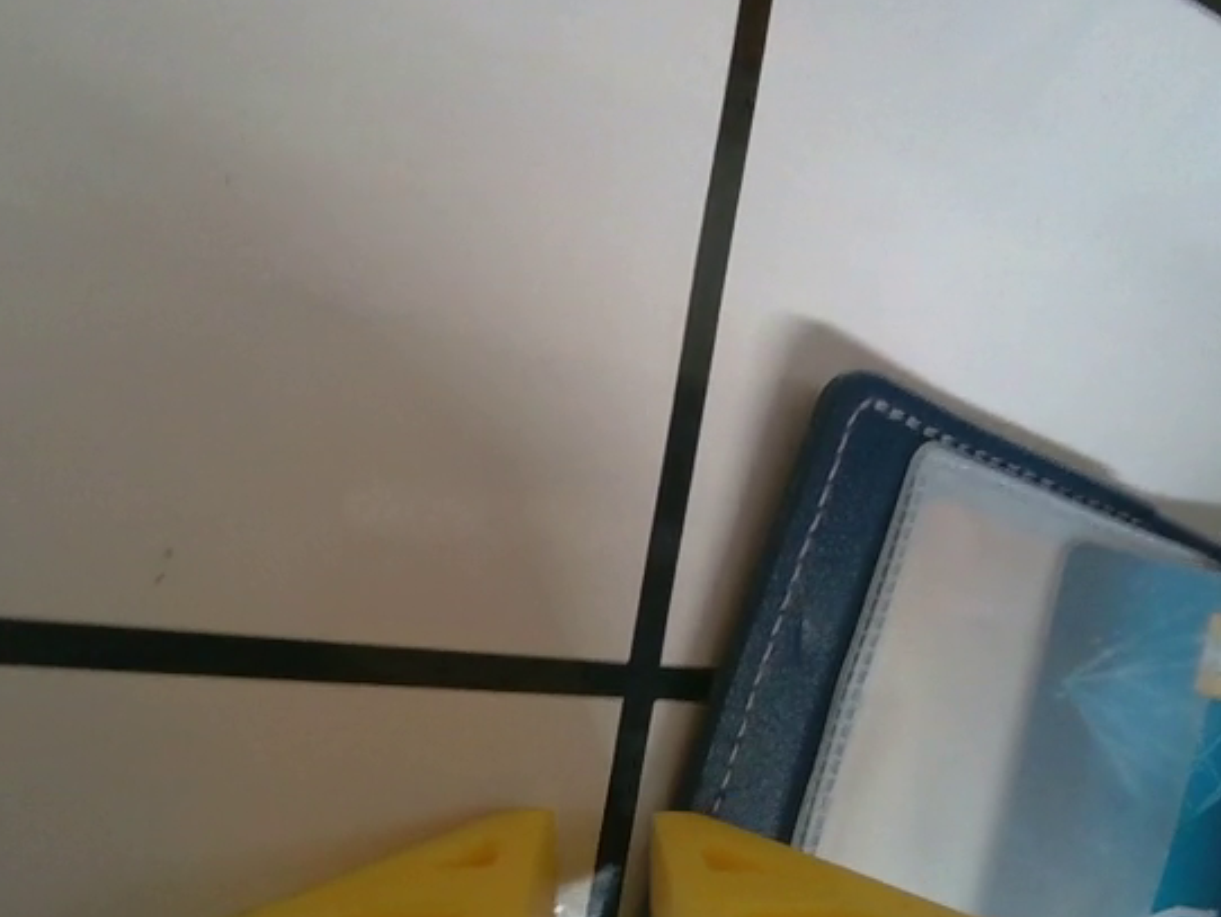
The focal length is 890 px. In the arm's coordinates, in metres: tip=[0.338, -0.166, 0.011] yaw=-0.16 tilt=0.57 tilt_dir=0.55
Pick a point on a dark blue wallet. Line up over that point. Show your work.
Dark blue wallet: at (753, 764)
Going straight down, the gripper lands at: (591, 841)
Offset right in the picture: about 0.016 m
Offset up in the picture: about 0.009 m
Picture right, in the arm's axes = (cos(yaw), sin(yaw)) = (cos(-0.16), sin(-0.16)) = (0.987, -0.159)
Picture up, in the arm's axes = (-sin(yaw), cos(yaw)) = (0.159, 0.987)
Move = offset right * picture right + offset up * picture up = 0.016 * (0.987, -0.159) + 0.009 * (0.159, 0.987) = (0.017, 0.006) m
Target = tip + move = (0.338, -0.166) + (0.017, 0.006) = (0.355, -0.160) m
Length of the move = sqrt(0.017^2 + 0.006^2) = 0.018 m
Lined up to begin with (within 0.02 m)? 0.018 < 0.02, so yes
